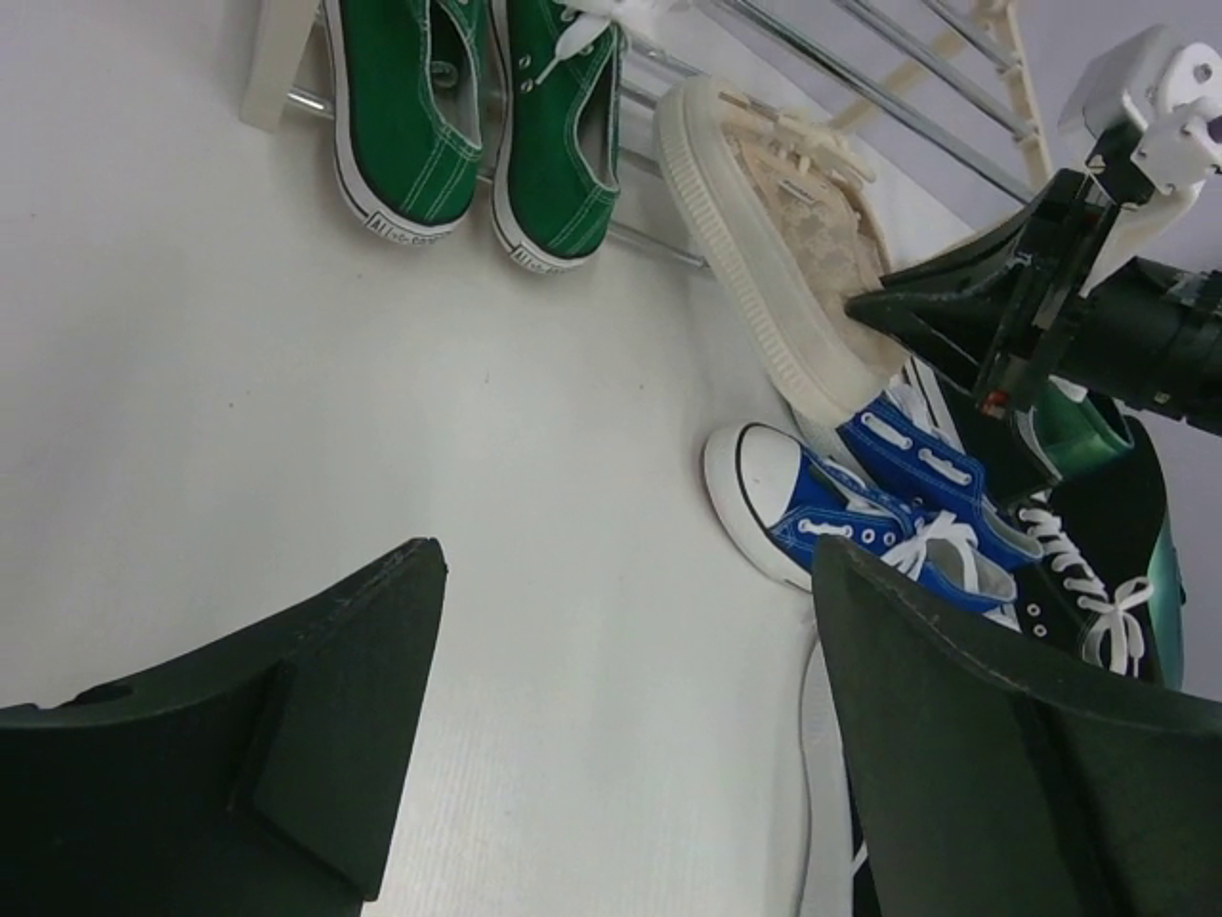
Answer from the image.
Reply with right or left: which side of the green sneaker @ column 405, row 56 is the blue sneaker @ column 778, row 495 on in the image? Right.
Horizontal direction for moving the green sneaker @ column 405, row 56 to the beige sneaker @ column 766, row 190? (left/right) Right.
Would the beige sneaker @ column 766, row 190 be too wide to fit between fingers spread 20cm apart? No.
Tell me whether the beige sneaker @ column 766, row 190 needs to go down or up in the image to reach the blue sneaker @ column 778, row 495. Down.
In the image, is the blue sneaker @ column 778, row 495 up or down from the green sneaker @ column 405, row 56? Down.
